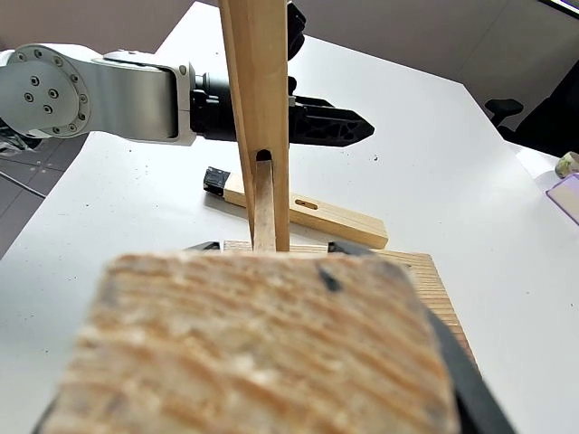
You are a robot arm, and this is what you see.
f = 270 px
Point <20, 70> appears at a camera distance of 167 mm.
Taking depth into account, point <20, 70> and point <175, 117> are 94 mm apart.
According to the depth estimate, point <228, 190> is 330 mm from the camera.
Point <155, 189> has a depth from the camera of 329 mm.
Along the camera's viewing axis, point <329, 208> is 350 mm out.
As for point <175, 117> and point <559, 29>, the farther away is point <559, 29>.
